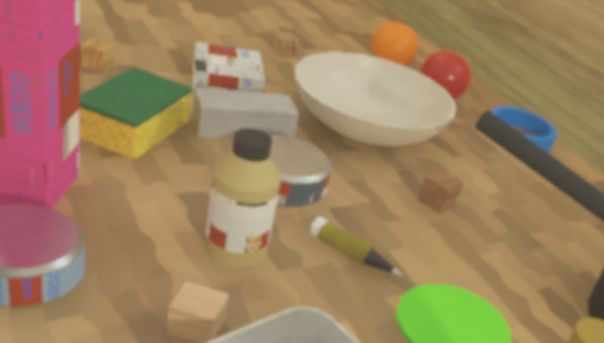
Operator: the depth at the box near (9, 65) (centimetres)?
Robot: Roughly 55.3 cm.
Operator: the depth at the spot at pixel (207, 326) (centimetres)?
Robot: Roughly 51.1 cm.
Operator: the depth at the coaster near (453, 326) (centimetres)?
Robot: Roughly 57.6 cm.
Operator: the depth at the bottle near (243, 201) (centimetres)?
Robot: Roughly 56.9 cm.
